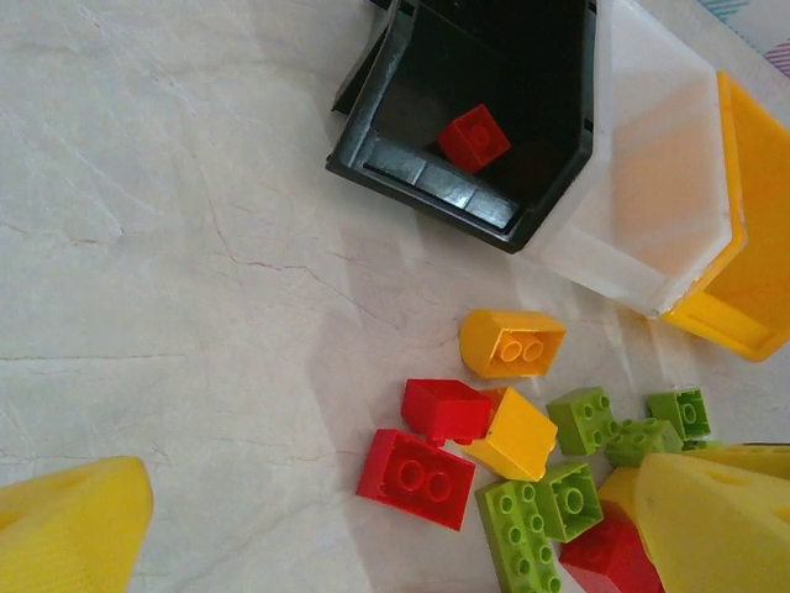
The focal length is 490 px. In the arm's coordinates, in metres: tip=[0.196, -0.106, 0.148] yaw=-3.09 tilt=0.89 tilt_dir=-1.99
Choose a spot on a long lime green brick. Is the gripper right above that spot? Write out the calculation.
Long lime green brick: pixel (522, 552)
Going straight down, the gripper lands at: (235, 465)
Error right in the image ≈ 0.146 m
Error up in the image ≈ -0.046 m
Image right, in the arm's axes = (cos(yaw), sin(yaw)) = (cos(-3.09), sin(-3.09)) = (-0.999, -0.052)
Image up, in the arm's axes = (-sin(yaw), cos(yaw)) = (0.052, -0.999)
Move = error right × image right + error up × image up = 0.146 × (-0.999, -0.052) + (-0.046) × (0.052, -0.999) = (-0.148, 0.038) m
New position = tip + move = (0.196, -0.106) + (-0.148, 0.038) = (0.048, -0.068) m
Distance to move = √((-0.148)² + 0.038²) = 0.153 m
Lined up (within 0.02 m)? 0.153 ≥ 0.02, so no
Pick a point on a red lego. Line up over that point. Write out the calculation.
Red lego: pixel (412, 476)
Going straight down, the gripper lands at: (235, 465)
Error right in the image ≈ 0.076 m
Error up in the image ≈ -0.005 m
Image right, in the arm's axes = (cos(yaw), sin(yaw)) = (cos(-3.09), sin(-3.09)) = (-0.999, -0.052)
Image up, in the arm's axes = (-sin(yaw), cos(yaw)) = (0.052, -0.999)
Move = error right × image right + error up × image up = 0.076 × (-0.999, -0.052) + (-0.005) × (0.052, -0.999) = (-0.076, 0.001) m
New position = tip + move = (0.196, -0.106) + (-0.076, 0.001) = (0.120, -0.105) m
Distance to move = √((-0.076)² + 0.001²) = 0.076 m
Lined up before moving (within 0.02 m)? 0.076 ≥ 0.02, so no
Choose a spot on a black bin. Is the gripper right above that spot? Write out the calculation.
Black bin: pixel (442, 58)
Going straight down, the gripper lands at: (235, 465)
Error right in the image ≈ 0.111 m
Error up in the image ≈ 0.256 m
Image right, in the arm's axes = (cos(yaw), sin(yaw)) = (cos(-3.09), sin(-3.09)) = (-0.999, -0.052)
Image up, in the arm's axes = (-sin(yaw), cos(yaw)) = (0.052, -0.999)
Move = error right × image right + error up × image up = 0.111 × (-0.999, -0.052) + 0.256 × (0.052, -0.999) = (-0.098, -0.262) m
New position = tip + move = (0.196, -0.106) + (-0.098, -0.262) = (0.098, -0.368) m
Distance to move = √((-0.098)² + (-0.262)²) = 0.280 m
Lined up (within 0.02 m)? 0.280 ≥ 0.02, so no
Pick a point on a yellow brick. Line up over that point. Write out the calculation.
Yellow brick: pixel (520, 441)
Going straight down, the gripper lands at: (235, 465)
Error right in the image ≈ 0.130 m
Error up in the image ≈ 0.010 m
Image right, in the arm's axes = (cos(yaw), sin(yaw)) = (cos(-3.09), sin(-3.09)) = (-0.999, -0.052)
Image up, in the arm's axes = (-sin(yaw), cos(yaw)) = (0.052, -0.999)
Move = error right × image right + error up × image up = 0.130 × (-0.999, -0.052) + 0.010 × (0.052, -0.999) = (-0.129, -0.017) m
New position = tip + move = (0.196, -0.106) + (-0.129, -0.017) = (0.067, -0.123) m
Distance to move = √((-0.129)² + (-0.017)²) = 0.130 m
Lined up before moving (within 0.02 m)? 0.130 ≥ 0.02, so no
